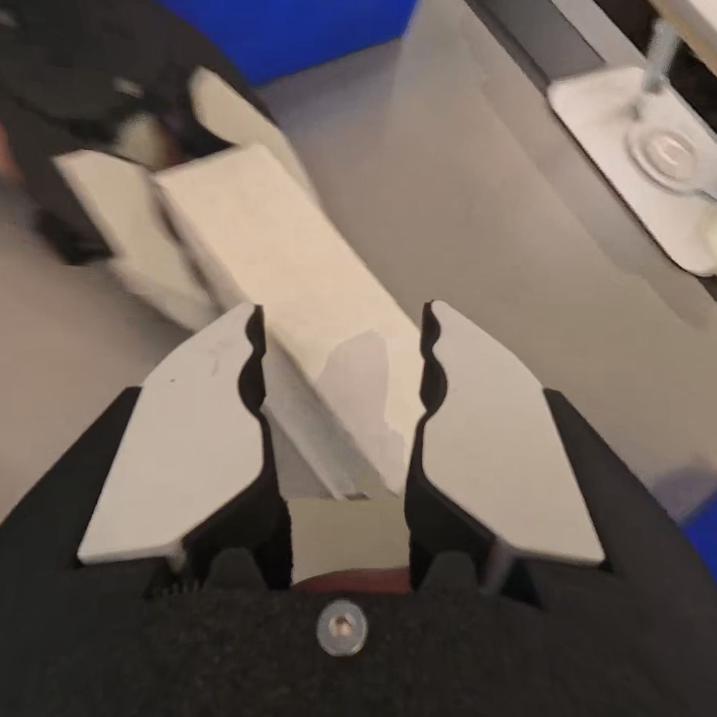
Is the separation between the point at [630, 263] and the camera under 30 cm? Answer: no
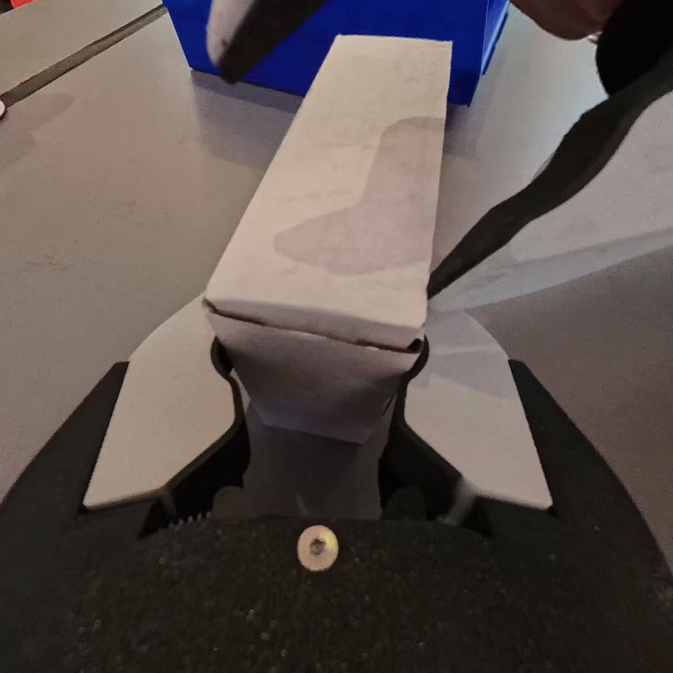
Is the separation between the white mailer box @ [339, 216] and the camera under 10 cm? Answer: yes
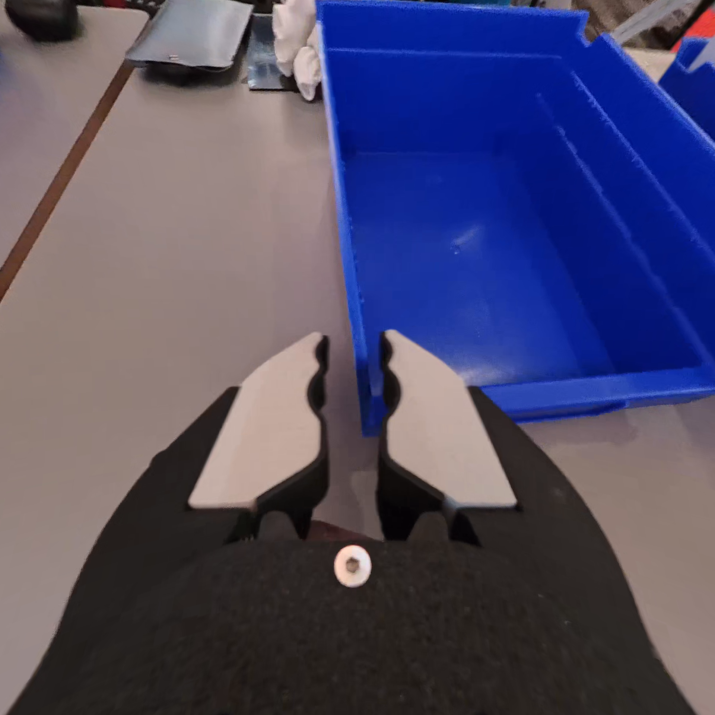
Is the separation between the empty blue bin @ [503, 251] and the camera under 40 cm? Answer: yes
